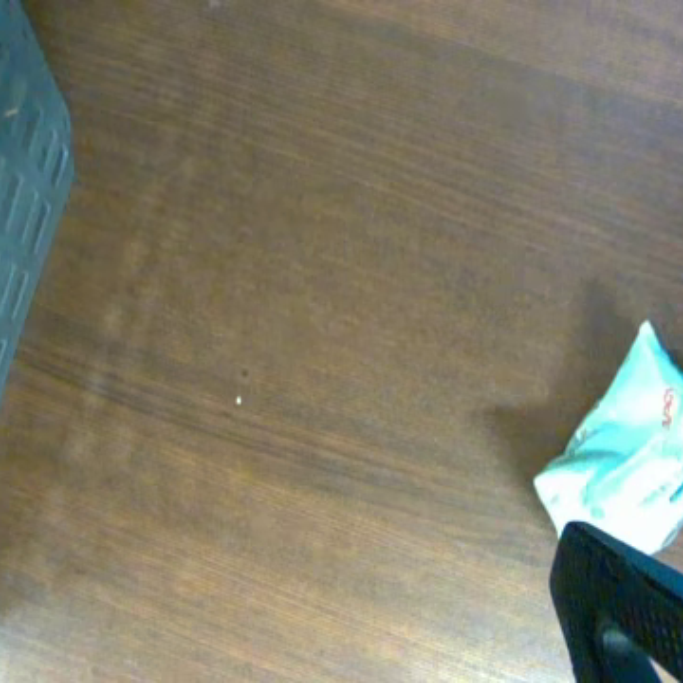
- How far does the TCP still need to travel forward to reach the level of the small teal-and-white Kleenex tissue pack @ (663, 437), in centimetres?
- roughly 18.3 cm
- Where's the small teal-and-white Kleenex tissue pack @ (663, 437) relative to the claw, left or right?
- right
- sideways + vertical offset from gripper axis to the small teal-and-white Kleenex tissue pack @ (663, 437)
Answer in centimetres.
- 20.4 cm right; 10.4 cm down
